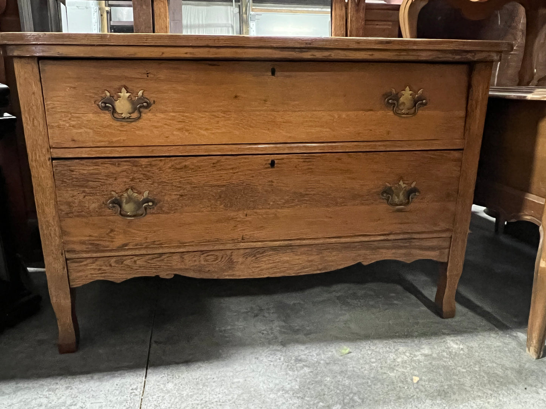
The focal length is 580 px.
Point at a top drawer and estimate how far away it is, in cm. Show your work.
Location: (249, 102)
Edge pixels: (46, 102), (466, 102)
Apparent size = 466 − 46 = 420 px
Physical size ≈ 89.4 cm
Depth = focal length × physical size ÷ apparent size = 580 × 89.4 ÷ 420 = 123.5 cm
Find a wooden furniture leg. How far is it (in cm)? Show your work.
Location: (46, 199)
Edge pixels: (24, 57), (70, 350)
Apparent size = √((70 − 24)² + (350 − 57)²) = 297 px
Physical size ≈ 62.4 cm
Depth = focal length × physical size ÷ apparent size = 580 × 62.4 ÷ 297 = 121.9 cm
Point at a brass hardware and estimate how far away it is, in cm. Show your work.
Location: (124, 105)
Edge pixels: (98, 105), (151, 105)
Apparent size = 151 − 98 = 53 px
Physical size ≈ 10.9 cm
Depth = focal length × physical size ÷ apparent size = 580 × 10.9 ÷ 53 = 119.3 cm
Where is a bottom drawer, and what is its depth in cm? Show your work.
Location: (252, 199)
Edge pixels: (59, 208), (457, 188)
Apparent size = √((457 − 59)² + (208 − 188)²) = 399 px
Physical size ≈ 89.5 cm
Depth = focal length × physical size ÷ apparent size = 580 × 89.5 ÷ 399 = 130.1 cm
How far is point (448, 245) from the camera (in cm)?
142.2
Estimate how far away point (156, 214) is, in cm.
126.5
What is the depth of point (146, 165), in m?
1.228
